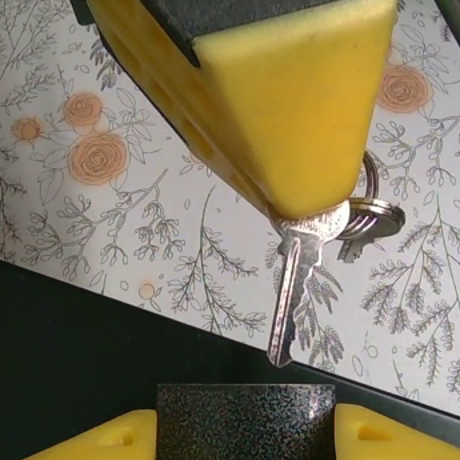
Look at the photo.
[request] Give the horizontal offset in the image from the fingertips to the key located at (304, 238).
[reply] Roughly 1.2 centimeters right.
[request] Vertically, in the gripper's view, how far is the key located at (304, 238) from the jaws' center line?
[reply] Approximately 2.9 centimeters up.
